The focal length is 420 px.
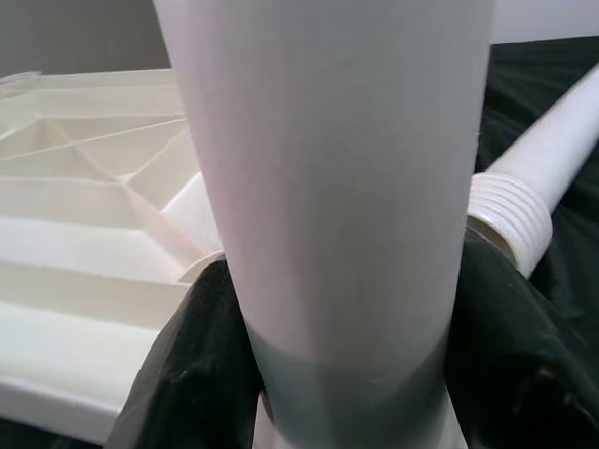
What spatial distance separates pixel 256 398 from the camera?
0.072 metres

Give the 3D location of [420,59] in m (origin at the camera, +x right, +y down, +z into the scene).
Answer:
(0.014, -0.019, 0.047)

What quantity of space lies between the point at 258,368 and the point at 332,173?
0.039m

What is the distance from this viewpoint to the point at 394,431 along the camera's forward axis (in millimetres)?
69

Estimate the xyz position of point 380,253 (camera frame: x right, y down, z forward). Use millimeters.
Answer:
(10, 4, 52)

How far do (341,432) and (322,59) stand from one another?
5.8 centimetres

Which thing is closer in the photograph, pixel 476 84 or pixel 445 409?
pixel 476 84

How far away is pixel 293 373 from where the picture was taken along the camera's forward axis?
63 millimetres

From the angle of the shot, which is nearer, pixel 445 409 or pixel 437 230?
pixel 437 230

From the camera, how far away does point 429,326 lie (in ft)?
0.194

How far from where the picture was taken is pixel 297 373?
62mm

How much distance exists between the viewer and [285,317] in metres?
0.057

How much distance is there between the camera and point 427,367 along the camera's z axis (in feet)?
0.209

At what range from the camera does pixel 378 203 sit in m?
0.050

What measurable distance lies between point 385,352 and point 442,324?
0.010 m

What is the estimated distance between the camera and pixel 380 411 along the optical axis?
66 millimetres

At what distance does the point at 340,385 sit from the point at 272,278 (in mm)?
21

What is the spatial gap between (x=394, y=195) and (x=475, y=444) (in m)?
0.045

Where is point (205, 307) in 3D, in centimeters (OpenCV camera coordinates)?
(-1.5, 1.3, 6.5)

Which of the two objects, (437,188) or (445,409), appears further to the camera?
(445,409)
